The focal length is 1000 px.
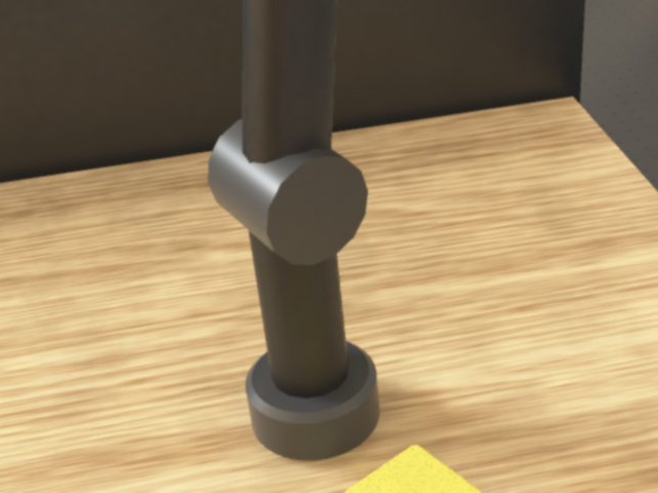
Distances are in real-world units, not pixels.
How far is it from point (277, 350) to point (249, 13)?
180 mm

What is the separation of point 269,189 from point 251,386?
141 mm

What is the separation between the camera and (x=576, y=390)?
22.55 inches

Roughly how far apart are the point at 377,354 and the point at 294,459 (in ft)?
0.332

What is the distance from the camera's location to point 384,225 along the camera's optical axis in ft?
2.428

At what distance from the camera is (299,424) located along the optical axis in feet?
1.726

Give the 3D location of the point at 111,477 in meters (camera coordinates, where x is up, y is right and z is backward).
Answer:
(-0.126, -0.119, -0.549)

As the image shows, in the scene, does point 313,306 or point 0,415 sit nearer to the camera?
point 313,306

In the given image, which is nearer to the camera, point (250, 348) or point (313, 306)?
point (313, 306)

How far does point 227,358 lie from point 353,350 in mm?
98

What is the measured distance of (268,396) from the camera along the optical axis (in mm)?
539

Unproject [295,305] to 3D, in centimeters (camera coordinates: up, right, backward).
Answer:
(-3.0, -1.7, -50.2)

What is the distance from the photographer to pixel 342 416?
1.733ft

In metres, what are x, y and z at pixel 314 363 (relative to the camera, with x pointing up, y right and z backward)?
(-0.061, -0.008, -0.523)

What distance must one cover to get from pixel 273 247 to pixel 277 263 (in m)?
0.029

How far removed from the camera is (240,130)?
48.8 cm

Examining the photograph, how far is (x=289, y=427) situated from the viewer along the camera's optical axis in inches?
20.82

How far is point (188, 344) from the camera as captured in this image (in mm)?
641

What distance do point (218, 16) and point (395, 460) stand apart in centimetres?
45.2

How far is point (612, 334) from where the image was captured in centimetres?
61.2
